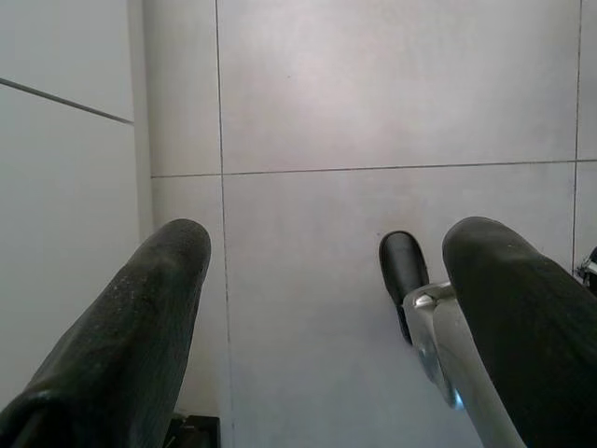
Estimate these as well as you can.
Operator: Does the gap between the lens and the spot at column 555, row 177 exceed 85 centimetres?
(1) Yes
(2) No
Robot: 2
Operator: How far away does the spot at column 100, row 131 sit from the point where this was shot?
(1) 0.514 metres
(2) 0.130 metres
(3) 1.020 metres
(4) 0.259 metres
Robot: 1
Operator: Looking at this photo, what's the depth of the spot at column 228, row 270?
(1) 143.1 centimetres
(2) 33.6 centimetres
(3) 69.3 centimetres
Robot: 3
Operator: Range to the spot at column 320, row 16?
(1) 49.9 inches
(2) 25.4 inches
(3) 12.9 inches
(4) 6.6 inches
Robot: 2
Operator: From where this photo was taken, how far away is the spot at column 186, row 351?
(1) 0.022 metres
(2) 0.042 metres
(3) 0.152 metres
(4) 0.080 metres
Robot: 4
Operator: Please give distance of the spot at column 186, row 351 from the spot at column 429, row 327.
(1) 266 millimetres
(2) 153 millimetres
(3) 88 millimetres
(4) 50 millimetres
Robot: 1
